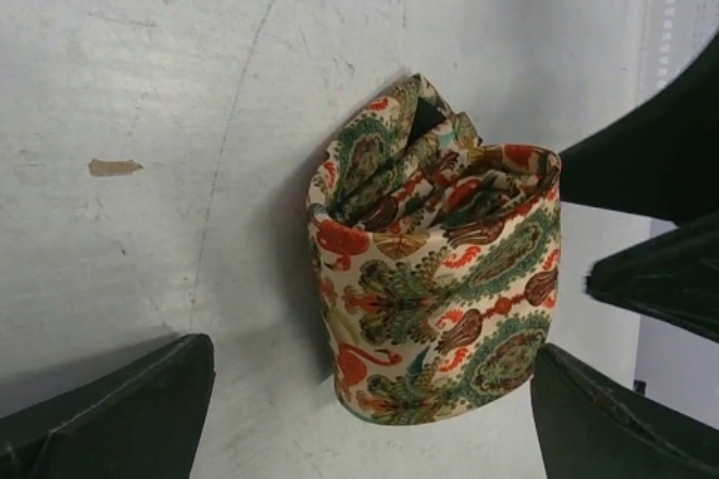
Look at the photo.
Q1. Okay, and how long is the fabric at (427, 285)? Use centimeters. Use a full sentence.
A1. A ruler laid along the fabric at (427, 285) would read about 12.0 centimeters.

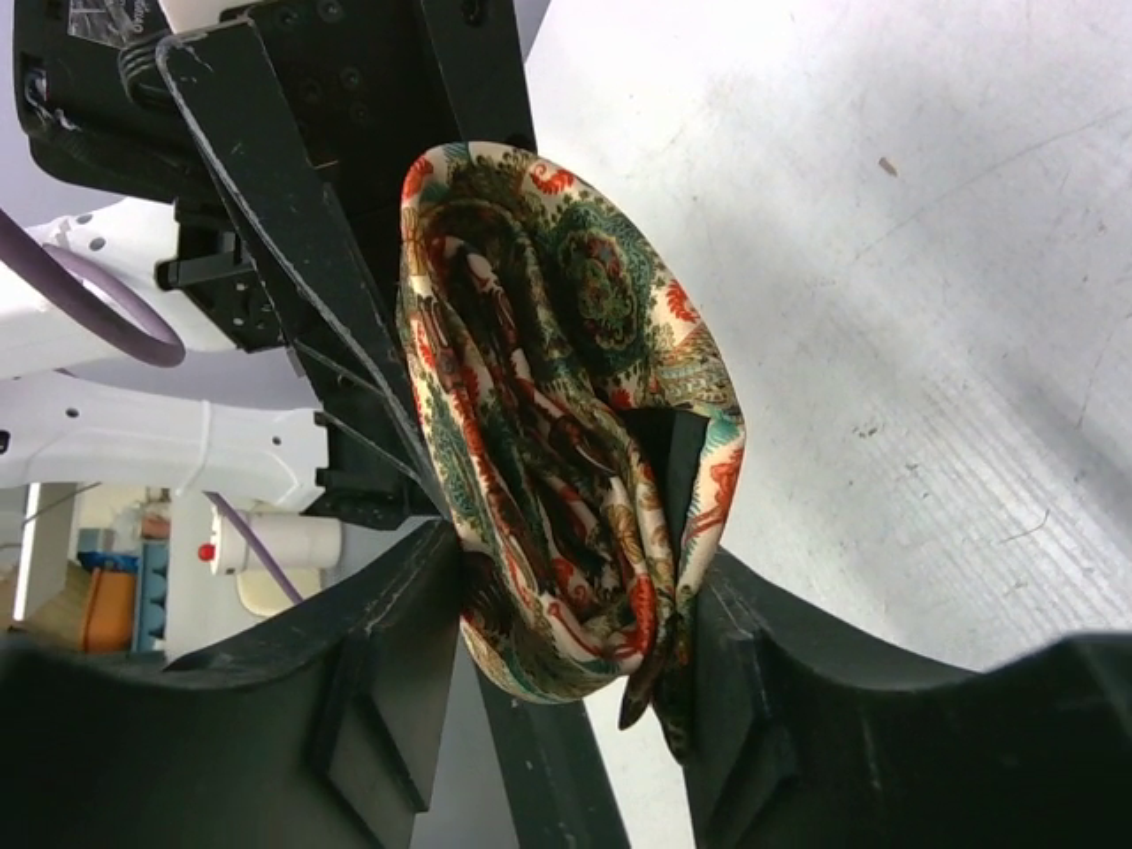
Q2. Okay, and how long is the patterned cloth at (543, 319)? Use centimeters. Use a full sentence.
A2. A ruler laid along the patterned cloth at (543, 319) would read about 10.3 centimeters.

